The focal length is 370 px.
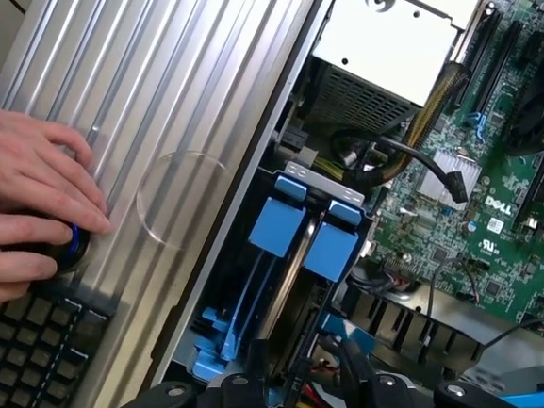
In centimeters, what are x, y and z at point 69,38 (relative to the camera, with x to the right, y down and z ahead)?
(-19.1, -15.7, 35.2)

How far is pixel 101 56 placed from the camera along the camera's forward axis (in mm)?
353

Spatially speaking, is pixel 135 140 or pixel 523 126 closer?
pixel 523 126

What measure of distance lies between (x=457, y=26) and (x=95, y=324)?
0.346 m

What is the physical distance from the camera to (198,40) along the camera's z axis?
0.355 metres

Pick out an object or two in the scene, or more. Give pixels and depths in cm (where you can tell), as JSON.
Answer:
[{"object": "ridged panel", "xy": [166, 105], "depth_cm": 35.4}, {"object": "motherboard", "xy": [504, 218], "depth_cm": 33.6}, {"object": "blue-lit knob", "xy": [66, 240], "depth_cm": 30.6}, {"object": "black cable", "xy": [432, 165]}, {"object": "keyboard", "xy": [24, 350], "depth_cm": 31.9}, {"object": "power supply", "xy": [391, 38], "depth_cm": 18.5}]

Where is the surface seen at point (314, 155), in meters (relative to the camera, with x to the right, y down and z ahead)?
(0.028, -0.033, 0.249)

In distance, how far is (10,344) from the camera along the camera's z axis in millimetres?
320

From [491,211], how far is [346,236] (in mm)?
215

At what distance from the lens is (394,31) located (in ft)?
0.606

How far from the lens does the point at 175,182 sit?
0.355 metres

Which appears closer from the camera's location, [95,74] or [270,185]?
[270,185]

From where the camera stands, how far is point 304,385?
0.171 m

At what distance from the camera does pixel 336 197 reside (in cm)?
19.4

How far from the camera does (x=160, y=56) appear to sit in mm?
354

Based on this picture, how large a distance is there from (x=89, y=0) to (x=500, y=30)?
0.381m

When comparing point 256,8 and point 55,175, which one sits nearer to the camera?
point 55,175

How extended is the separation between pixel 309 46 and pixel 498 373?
0.358m
